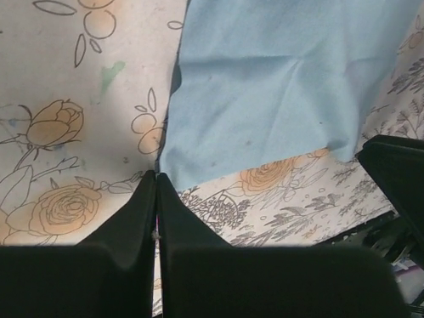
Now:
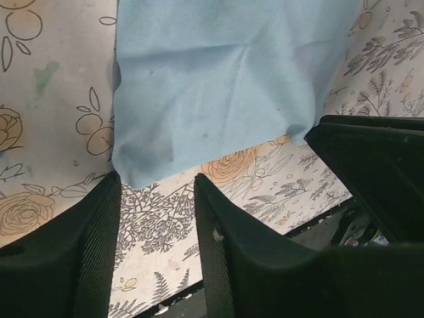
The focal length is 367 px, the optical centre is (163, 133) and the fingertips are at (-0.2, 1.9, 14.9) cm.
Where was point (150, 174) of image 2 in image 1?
[192, 177]
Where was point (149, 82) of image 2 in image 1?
[205, 87]
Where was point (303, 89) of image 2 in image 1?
[349, 105]
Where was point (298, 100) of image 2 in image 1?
[343, 116]
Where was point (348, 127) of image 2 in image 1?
[403, 149]
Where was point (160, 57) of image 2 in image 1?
[218, 63]
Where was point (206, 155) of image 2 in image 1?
[247, 162]
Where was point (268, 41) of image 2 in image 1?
[323, 55]
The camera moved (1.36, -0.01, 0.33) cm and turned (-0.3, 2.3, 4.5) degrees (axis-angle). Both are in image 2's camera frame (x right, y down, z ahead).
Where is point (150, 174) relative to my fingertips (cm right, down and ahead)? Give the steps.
Match in image 1: (192, 177)
Lens distortion: small
With the camera's turn undone = (192, 177) rotated by (0.3, -2.3, -4.5) degrees = (180, 173)
Shift in x = 180 - 150 = 30 px
Pixels from centre = 180 - 163 = 17 px
Depth = (focal length · move right - pixels from centre · move ahead) / shift = (367 · 1.36 - 17 · 0.33) / 30 = (499.12 - 5.61) / 30 = 493.51 / 30 = 16.5 cm
Right of the camera = (x - centre x) · depth / focal length = (150 - 163) · 16.5 / 367 = -0.6 cm
Down from the camera = (y - centre y) · depth / focal length = (174 - 133) · 16.5 / 367 = 1.8 cm
Offset = (right, down, depth) - fingertips = (-0.6, 1.8, 16.5) - (-0.2, 1.9, 14.9) = (-0.4, -0.1, 1.6) cm
Between the fingers? maybe
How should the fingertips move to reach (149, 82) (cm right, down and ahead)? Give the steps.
Match in image 1: (205, 87)
Lens distortion: small
With the camera's turn undone = (205, 87) rotated by (0.3, -2.3, -4.5) degrees = (186, 83)
Shift in x = 186 - 149 = 37 px
Pixels from centre = 186 - 163 = 23 px
Depth = (focal length · move right - pixels from centre · move ahead) / shift = (367 · 1.36 - 23 · 0.33) / 37 = (499.12 - 7.59) / 37 = 491.53 / 37 = 13.3 cm
Right of the camera = (x - centre x) · depth / focal length = (149 - 163) · 13.3 / 367 = -0.5 cm
Down from the camera = (y - centre y) · depth / focal length = (82 - 133) · 13.3 / 367 = -1.8 cm
Offset = (right, down, depth) - fingertips = (-0.5, -1.8, 13.3) - (-0.2, 1.9, 14.9) = (-0.3, -3.7, -1.6) cm
Between the fingers? no
